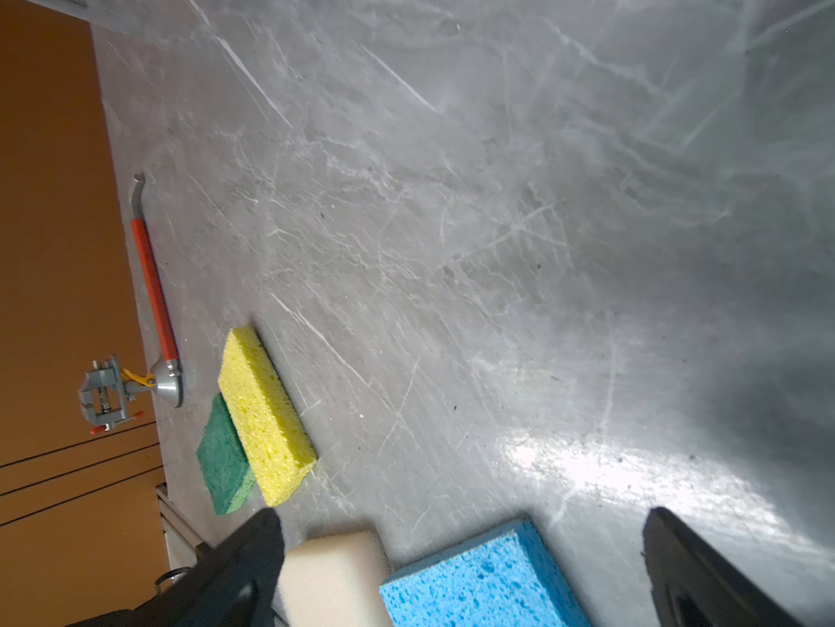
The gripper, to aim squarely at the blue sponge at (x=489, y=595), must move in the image down.
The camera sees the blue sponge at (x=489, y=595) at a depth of 6.6 inches.
